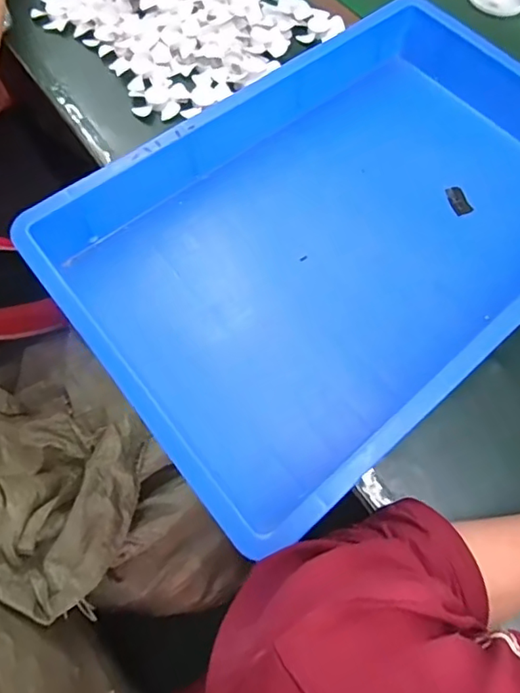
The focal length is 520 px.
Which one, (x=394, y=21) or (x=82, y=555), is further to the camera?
(x=82, y=555)

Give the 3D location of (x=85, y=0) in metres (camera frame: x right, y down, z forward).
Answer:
(-0.237, -0.471, 0.667)

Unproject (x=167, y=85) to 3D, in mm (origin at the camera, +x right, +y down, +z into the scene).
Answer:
(-118, -336, 639)

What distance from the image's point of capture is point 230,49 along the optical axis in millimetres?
645

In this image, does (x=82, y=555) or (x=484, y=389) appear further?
(x=82, y=555)

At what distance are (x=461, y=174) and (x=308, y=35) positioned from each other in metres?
0.293

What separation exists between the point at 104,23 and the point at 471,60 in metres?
0.475

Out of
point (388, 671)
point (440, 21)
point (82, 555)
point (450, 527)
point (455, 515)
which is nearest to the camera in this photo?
point (388, 671)

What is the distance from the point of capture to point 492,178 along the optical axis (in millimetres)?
581

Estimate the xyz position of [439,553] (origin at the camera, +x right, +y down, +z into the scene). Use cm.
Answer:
(13.2, 14.9, 40.1)

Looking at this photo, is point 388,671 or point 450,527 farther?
point 450,527

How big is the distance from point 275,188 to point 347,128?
12.0 centimetres

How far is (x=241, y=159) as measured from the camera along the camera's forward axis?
1.917ft

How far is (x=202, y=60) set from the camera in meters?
0.646

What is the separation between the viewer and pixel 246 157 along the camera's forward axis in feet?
1.916

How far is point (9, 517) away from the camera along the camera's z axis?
815 millimetres

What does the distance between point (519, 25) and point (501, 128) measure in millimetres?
248

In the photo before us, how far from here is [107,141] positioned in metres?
0.627

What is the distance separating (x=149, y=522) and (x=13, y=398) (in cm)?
37.8

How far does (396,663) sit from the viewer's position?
0.213 m

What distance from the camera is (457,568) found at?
0.397m

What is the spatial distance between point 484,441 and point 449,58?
0.456 meters

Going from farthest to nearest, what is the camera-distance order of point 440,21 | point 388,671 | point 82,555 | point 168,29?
point 82,555, point 168,29, point 440,21, point 388,671
